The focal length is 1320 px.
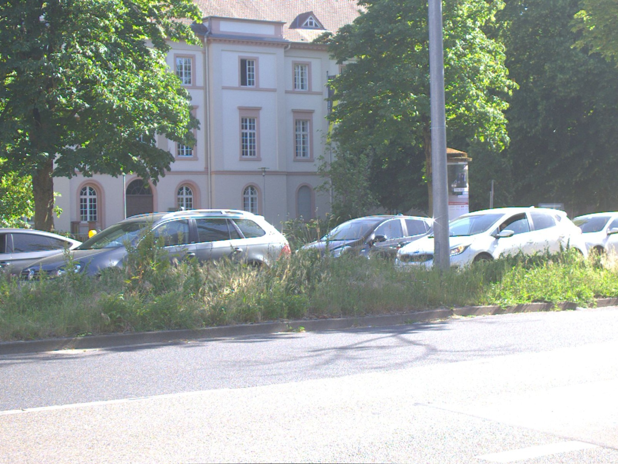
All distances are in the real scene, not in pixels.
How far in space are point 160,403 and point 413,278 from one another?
8.92 metres

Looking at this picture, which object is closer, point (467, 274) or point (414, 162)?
point (467, 274)

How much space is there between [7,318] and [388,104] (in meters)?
32.4

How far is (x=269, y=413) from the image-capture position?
10.3 metres

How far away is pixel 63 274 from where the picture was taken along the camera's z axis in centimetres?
1871

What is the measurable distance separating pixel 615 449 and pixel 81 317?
7.61 metres

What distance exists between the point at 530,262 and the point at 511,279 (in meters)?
0.74

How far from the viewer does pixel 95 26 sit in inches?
1378

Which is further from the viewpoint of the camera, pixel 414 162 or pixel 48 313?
pixel 414 162

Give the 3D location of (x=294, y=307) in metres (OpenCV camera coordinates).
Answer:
(-0.18, 0.96, 16.98)

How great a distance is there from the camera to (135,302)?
1542 cm

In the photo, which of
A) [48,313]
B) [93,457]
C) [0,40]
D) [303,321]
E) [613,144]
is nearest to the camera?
[93,457]

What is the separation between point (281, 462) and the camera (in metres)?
8.31

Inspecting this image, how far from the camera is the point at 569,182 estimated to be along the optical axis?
189 feet

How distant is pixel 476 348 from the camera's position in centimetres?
1489

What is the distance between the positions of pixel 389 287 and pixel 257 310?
7.49ft

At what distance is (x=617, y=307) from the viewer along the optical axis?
20.8m

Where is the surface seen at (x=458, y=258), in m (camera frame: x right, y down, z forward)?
(2.26, 0.39, 20.14)

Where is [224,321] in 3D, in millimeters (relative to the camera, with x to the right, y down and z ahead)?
(-1030, 1083, 16132)

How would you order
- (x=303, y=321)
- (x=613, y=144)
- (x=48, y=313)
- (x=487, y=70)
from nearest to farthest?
(x=48, y=313), (x=303, y=321), (x=487, y=70), (x=613, y=144)

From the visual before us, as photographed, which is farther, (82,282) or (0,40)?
(0,40)

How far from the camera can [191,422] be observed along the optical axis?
997 centimetres

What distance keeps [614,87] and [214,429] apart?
4844cm
